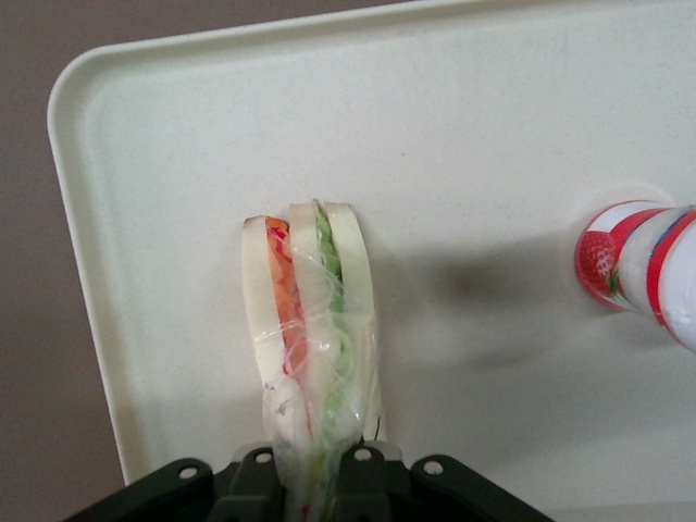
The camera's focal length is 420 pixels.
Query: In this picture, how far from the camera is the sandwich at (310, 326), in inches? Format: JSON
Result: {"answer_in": 5.8}
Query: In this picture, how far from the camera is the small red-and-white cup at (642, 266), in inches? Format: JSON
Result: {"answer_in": 5.6}
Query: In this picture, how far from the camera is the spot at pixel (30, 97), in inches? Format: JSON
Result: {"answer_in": 7.7}
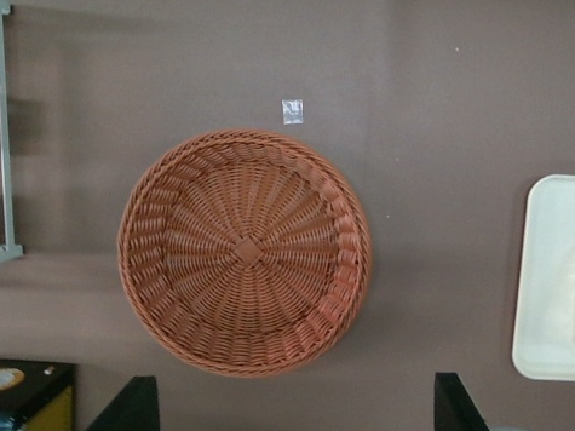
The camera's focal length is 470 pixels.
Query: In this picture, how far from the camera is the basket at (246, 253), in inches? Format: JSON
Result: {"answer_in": 23.4}
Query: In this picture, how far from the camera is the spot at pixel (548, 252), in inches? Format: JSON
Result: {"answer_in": 22.4}
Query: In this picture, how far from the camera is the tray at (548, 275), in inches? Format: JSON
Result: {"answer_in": 22.6}
